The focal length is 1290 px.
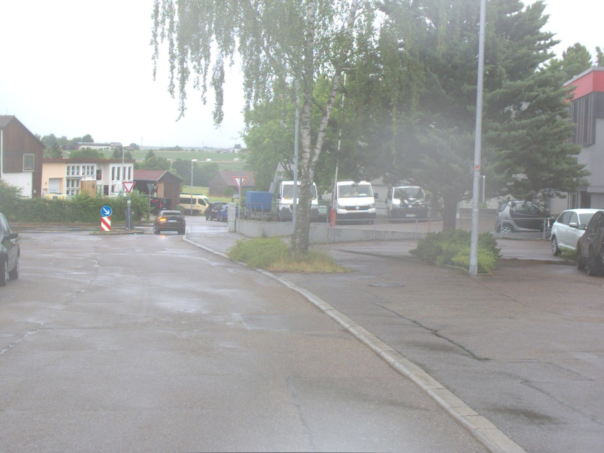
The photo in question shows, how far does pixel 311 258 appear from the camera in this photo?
107 feet

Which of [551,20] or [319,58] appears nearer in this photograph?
[319,58]

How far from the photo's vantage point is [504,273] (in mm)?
29541

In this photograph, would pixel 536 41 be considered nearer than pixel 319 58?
No

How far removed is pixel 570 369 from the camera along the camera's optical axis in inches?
511

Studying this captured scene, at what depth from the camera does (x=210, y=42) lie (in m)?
31.0

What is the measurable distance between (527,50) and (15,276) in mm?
14883

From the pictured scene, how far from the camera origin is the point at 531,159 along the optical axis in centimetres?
3327

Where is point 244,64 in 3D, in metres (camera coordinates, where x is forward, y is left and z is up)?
(32.82, 1.46, 4.08)

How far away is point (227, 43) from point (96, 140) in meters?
39.1

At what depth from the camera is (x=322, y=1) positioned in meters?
32.7

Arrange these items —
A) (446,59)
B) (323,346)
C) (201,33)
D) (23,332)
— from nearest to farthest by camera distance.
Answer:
(323,346), (23,332), (201,33), (446,59)

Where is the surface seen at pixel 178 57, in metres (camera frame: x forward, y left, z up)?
(30.70, 2.93, 4.00)

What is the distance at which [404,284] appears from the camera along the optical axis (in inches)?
1052

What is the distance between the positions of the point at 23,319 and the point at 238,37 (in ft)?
43.4

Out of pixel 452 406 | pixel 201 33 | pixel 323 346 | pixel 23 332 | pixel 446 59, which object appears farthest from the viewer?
pixel 446 59

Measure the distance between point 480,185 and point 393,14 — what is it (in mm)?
5096

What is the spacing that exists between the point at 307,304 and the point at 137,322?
461 cm

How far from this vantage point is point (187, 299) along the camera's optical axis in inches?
876

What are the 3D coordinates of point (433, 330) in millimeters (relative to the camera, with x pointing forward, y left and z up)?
(16488, -1677, -1312)

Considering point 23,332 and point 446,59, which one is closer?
point 23,332

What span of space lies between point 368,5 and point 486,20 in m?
2.99

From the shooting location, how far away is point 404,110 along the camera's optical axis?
34559 mm
